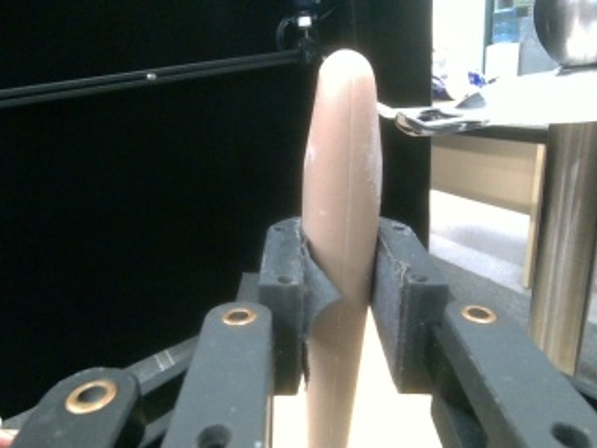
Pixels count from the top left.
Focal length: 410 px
### What's the depth to pixel <224, 56>? Answer in centimeters.
117.2

### Estimate the real-world distance between pixel <224, 56> and pixel <131, 107>. Answer in centimeters.
30.4

### Depth reading at pixel <86, 275>? Answer in centimeters.
112.9

### Tell me: pixel <174, 338> or pixel <131, 107>, which is nearer the camera?
pixel <131, 107>

### Does pixel <318, 198> or pixel <6, 323> sit farther from the camera?
pixel <6, 323>

### 300 centimeters: is pixel <111, 280> farther than that from the camera? True or false?
False.

### Pixel <111, 280> is how far from pixel <318, 198>? Answer in centimeters.
121.5

